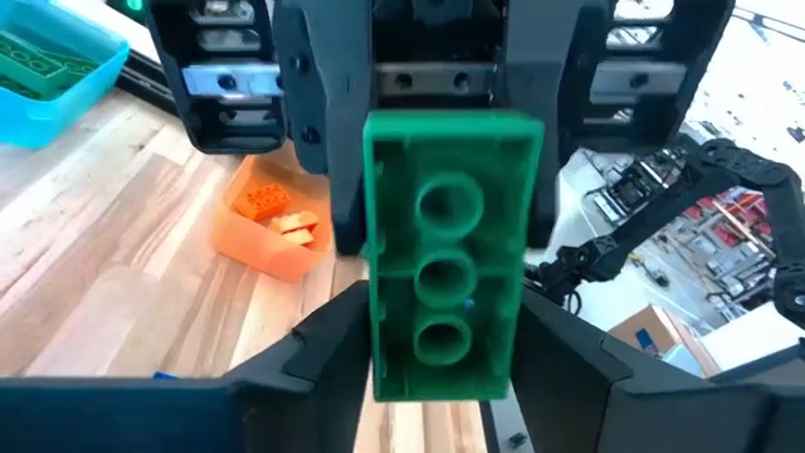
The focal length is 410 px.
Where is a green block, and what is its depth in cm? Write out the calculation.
Location: (450, 159)
Edge pixels: (366, 256), (522, 256)
Apparent span = 522 - 366 = 156 px
True span: about 3.4 cm
Distance = focal length * true span / apparent span = 410 * 3.4 / 156 = 8.9 cm
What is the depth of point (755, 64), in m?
3.739
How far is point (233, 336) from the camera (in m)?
0.394
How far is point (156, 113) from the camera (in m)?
0.540
